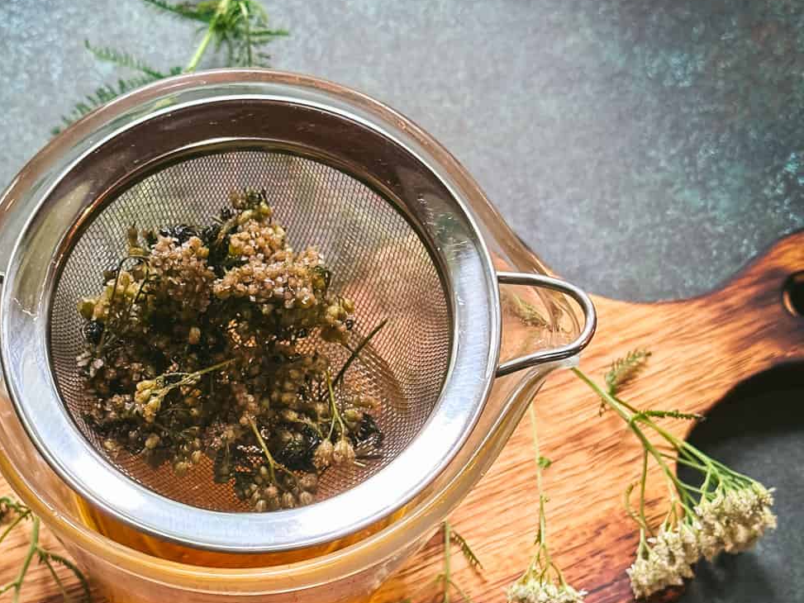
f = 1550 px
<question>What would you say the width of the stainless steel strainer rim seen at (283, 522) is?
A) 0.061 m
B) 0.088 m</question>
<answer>B</answer>
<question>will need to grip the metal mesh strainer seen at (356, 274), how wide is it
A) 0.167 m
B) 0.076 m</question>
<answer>B</answer>
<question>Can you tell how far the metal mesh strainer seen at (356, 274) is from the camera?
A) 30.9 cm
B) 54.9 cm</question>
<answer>A</answer>
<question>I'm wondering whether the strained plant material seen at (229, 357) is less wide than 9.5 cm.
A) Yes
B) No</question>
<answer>A</answer>
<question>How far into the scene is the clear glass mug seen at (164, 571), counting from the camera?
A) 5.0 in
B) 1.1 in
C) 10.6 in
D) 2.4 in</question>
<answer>C</answer>
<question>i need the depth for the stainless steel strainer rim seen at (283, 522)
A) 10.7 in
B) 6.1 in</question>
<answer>A</answer>
